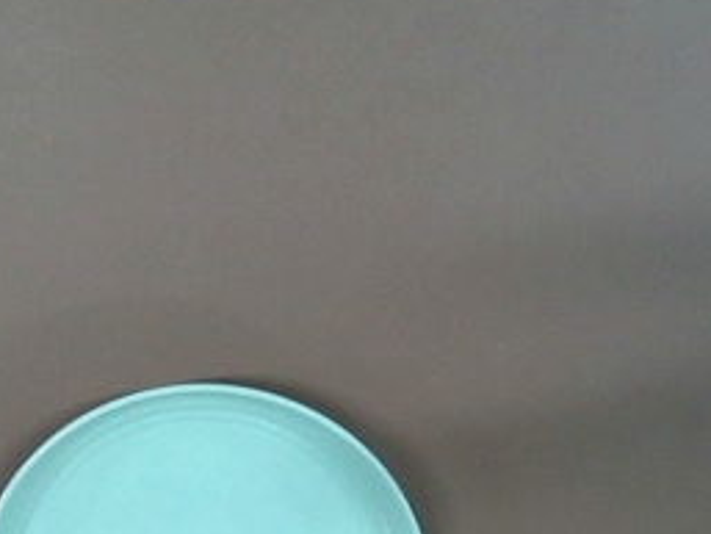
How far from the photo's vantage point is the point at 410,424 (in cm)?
47.4

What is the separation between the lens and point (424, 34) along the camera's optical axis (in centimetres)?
45.5

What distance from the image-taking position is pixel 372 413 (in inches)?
18.57

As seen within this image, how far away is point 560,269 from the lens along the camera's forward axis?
47.4 centimetres

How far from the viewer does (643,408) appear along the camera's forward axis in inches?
19.17

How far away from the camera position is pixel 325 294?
0.462 m

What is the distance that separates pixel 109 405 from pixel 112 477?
4.2 centimetres

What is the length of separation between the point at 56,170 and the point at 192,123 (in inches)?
2.36

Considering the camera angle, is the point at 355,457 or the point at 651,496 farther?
the point at 651,496

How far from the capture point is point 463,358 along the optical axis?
474 millimetres

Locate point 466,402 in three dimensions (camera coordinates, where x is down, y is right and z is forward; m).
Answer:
(0.060, 0.047, 0.476)

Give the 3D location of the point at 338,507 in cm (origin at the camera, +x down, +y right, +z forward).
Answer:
(10.6, -0.8, 46.8)

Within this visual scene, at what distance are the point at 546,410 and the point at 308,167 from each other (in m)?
0.149

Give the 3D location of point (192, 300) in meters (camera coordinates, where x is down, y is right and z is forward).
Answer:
(0.014, -0.070, 0.455)

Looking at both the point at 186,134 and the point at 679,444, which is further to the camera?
the point at 679,444

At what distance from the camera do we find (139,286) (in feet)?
1.481

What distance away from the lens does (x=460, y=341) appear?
0.473m

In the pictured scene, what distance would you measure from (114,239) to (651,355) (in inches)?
9.32

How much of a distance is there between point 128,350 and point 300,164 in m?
0.107

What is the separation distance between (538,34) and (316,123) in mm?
96
